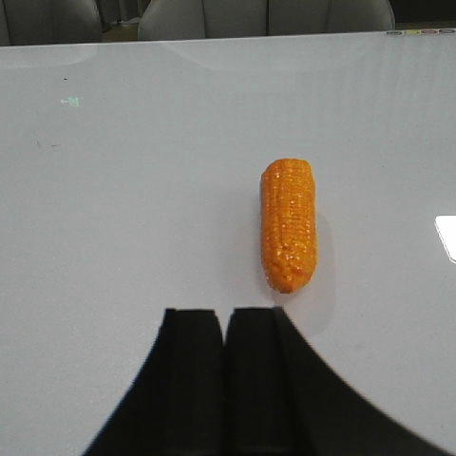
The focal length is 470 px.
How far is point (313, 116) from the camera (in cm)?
54.7
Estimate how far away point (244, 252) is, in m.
0.361
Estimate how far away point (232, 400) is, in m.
0.085
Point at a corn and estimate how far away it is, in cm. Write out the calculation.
Position in the image: (289, 241)
Edges: (261, 226), (314, 225)
Size in the image = √((314 - 261)² + (226 - 225)²) = 53 px
True size ≈ 3.8 cm
Depth = focal length × true size / size in the image = 470 × 3.8 / 53 = 33.7 cm
